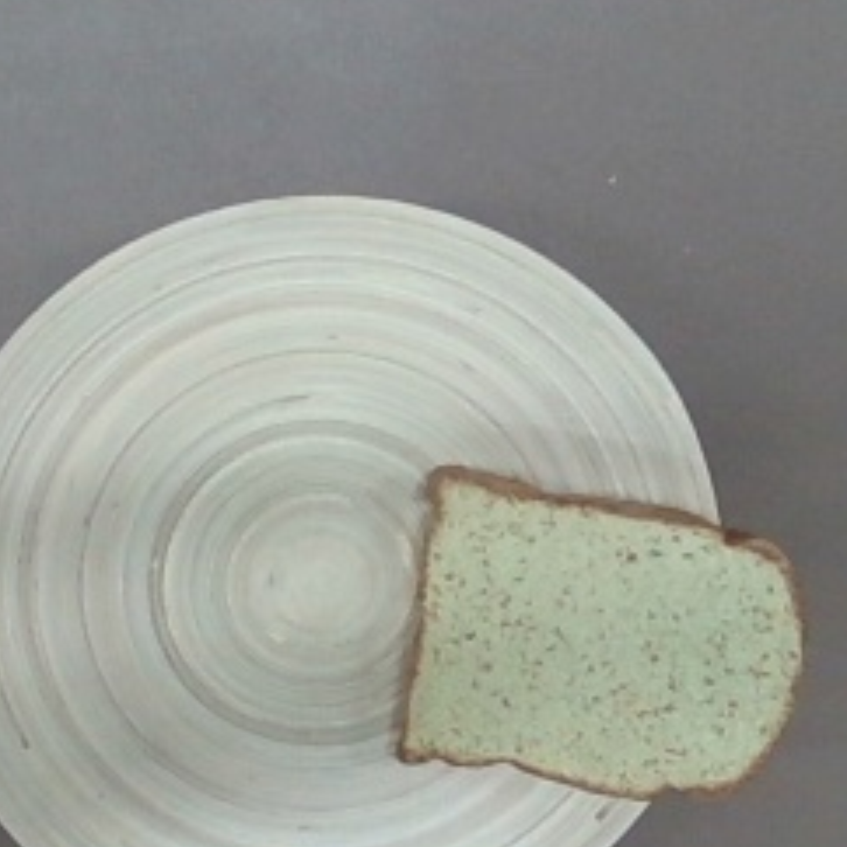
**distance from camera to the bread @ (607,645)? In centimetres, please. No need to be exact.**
Looks like 50 centimetres.

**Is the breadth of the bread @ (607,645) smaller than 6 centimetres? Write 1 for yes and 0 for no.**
0

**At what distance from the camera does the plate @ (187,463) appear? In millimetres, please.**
The plate @ (187,463) sits about 517 millimetres away.

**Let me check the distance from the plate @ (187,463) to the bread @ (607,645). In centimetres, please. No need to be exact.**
I get 17 centimetres.

